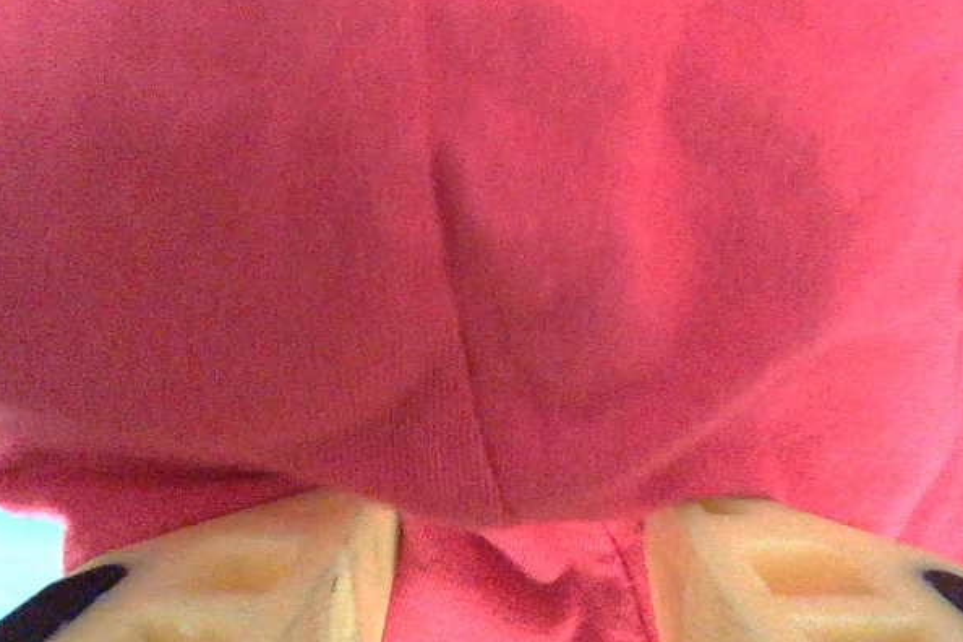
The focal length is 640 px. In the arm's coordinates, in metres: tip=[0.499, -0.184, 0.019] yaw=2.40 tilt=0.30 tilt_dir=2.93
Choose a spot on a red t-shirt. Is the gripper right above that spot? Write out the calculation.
Red t-shirt: pixel (511, 203)
Going straight down, the gripper lands at: (518, 464)
Error right in the picture ≈ -0.003 m
Error up in the picture ≈ 0.042 m
Picture right, in the arm's axes = (cos(yaw), sin(yaw)) = (cos(2.40), sin(2.40)) = (-0.737, 0.675)
Picture up, in the arm's axes = (-sin(yaw), cos(yaw)) = (-0.675, -0.737)
Move = error right * picture right + error up * picture up = -0.003 * (-0.737, 0.675) + 0.042 * (-0.675, -0.737) = (-0.026, -0.033) m
Target = tip + move = (0.499, -0.184) + (-0.026, -0.033) = (0.473, -0.217) m
Distance to move = sqrt((-0.026)^2 + (-0.033)^2) = 0.042 m
Lined up (within 0.02 m)? 0.042 >= 0.02, so no
